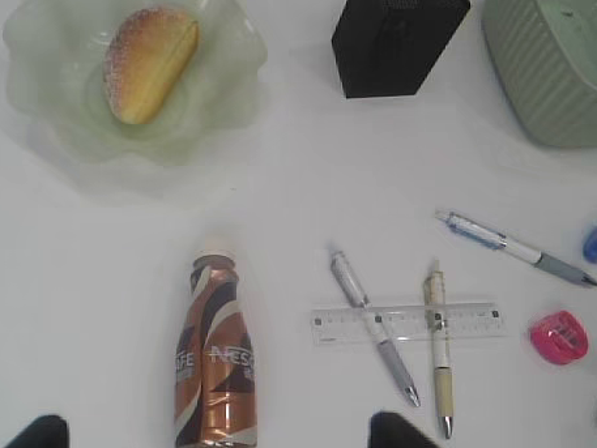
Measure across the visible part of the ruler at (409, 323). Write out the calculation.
Real span ≈ 16.3 cm
Opposite edges: (312, 327), (503, 321)
Span in the image = √((503 − 312)² + (327 − 321)²) = 191 px
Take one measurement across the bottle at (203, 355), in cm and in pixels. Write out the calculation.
Real span ≈ 5.3 cm
Opposite edges: (177, 355), (252, 355)
Span in the image = 252 − 177 = 75 px
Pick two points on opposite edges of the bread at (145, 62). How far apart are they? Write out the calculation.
Real span ≈ 6.0 cm
Opposite edges: (112, 42), (176, 80)
Span in the image = √((176 − 112)² + (80 − 42)²) = 74 px
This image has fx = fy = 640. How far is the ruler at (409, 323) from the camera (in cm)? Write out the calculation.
Distance from the camera = focal length × real span / span in the image = 640 × 16.3 / 191 = 54.6 cm
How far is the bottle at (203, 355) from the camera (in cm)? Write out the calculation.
Distance from the camera = focal length × real span / span in the image = 640 × 5.3 / 75 = 45.2 cm
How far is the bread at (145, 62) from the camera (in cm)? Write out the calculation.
Distance from the camera = focal length × real span / span in the image = 640 × 6.0 / 74 = 51.9 cm
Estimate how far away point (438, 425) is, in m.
0.497
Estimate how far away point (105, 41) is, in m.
0.588
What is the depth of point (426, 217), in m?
0.568
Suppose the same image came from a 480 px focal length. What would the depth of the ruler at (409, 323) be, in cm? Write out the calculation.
Distance from the camera = focal length × real span / span in the image = 480 × 16.3 / 191 = 41.0 cm
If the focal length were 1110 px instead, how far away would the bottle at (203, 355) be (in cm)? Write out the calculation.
Distance from the camera = focal length × real span / span in the image = 1110 × 5.3 / 75 = 78.4 cm
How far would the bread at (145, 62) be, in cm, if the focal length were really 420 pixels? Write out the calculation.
Distance from the camera = focal length × real span / span in the image = 420 × 6.0 / 74 = 34.1 cm
